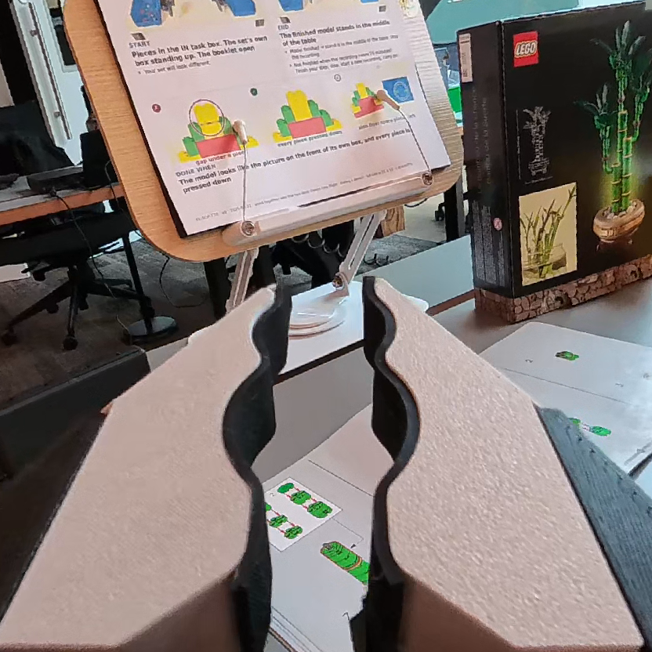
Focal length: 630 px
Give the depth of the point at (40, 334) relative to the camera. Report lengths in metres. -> 2.930 metres.
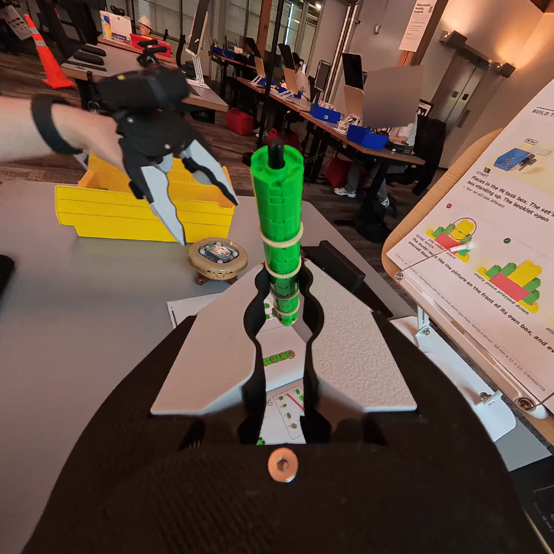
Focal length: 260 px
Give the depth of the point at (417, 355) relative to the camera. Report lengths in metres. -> 0.076 metres.
